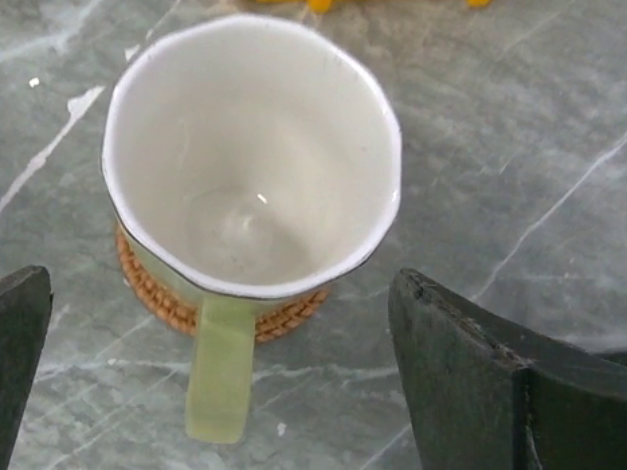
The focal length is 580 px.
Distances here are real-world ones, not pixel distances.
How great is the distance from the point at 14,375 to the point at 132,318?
13.5 cm

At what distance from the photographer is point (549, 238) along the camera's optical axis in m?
0.30

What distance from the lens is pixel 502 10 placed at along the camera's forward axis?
0.33 meters

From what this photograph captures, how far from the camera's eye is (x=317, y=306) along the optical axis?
0.889ft

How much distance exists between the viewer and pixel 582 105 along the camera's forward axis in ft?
1.08

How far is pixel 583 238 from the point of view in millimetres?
309

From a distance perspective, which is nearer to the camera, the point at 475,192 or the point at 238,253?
the point at 238,253

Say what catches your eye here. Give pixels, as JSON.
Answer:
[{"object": "pale green cup", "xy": [253, 157]}, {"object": "woven coaster", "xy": [153, 292]}]

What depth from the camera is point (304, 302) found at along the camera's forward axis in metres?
0.26

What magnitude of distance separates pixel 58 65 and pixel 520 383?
267 mm

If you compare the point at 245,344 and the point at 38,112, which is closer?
the point at 245,344

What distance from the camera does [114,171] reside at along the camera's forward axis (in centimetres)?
14.7

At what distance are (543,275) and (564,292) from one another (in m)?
0.01

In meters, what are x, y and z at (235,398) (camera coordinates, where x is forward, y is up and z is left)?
(0.154, -0.043, 0.021)

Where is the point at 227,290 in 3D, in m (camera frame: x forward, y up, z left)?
(0.147, -0.014, 0.022)

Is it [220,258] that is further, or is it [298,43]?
[220,258]

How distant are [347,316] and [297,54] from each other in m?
0.14

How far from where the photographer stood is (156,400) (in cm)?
24.8
